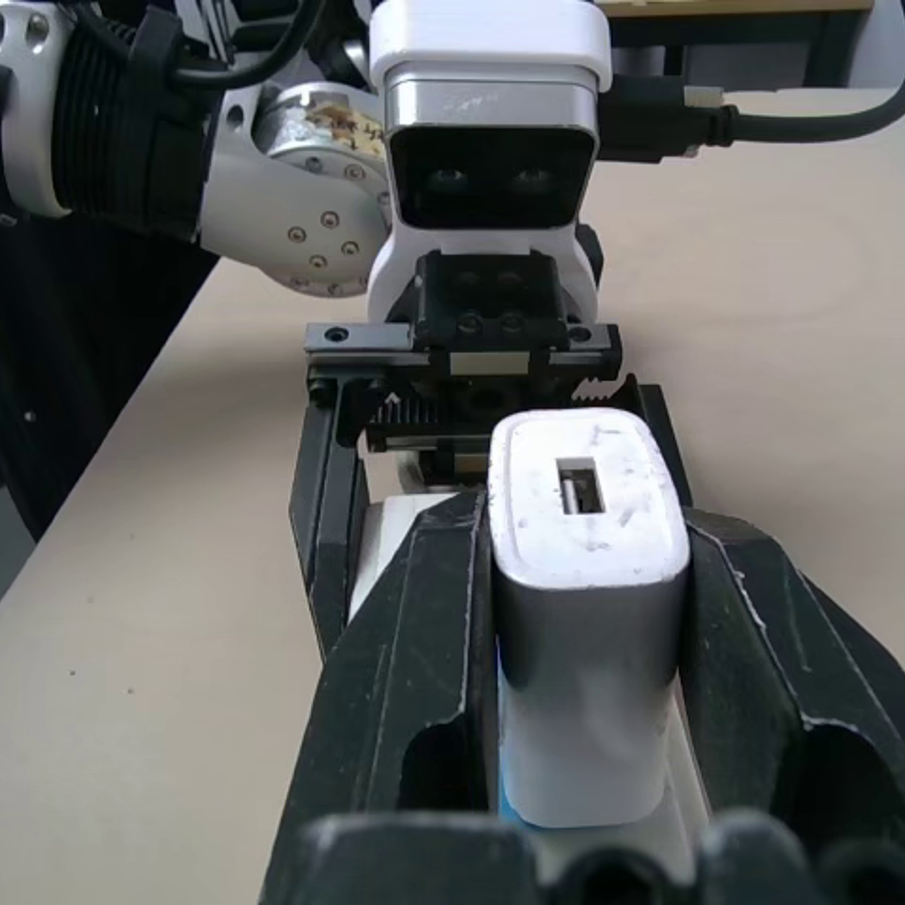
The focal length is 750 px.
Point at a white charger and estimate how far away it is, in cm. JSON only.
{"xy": [587, 625], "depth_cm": 8.2}
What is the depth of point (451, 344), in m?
0.170
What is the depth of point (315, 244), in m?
0.237
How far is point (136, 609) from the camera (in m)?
0.193
